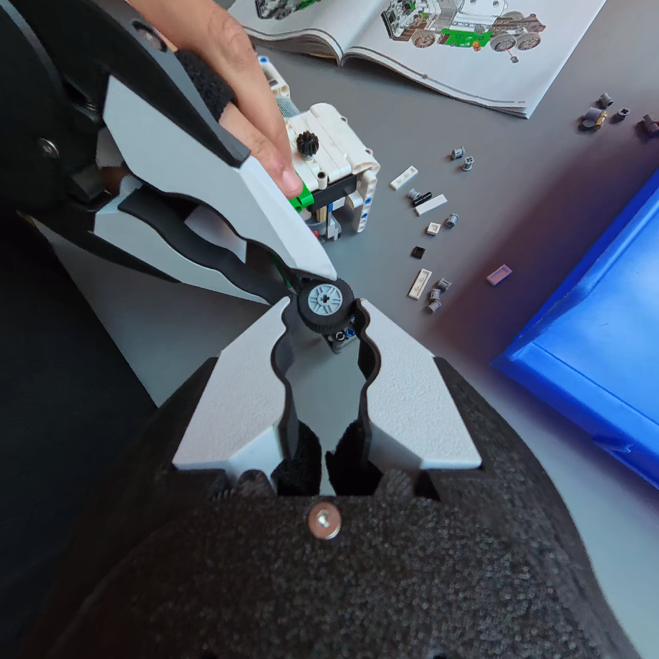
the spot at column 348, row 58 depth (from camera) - 28.6 cm
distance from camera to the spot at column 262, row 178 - 10.4 cm
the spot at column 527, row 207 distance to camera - 21.2 cm
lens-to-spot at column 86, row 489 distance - 17.0 cm
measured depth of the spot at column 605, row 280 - 18.6 cm
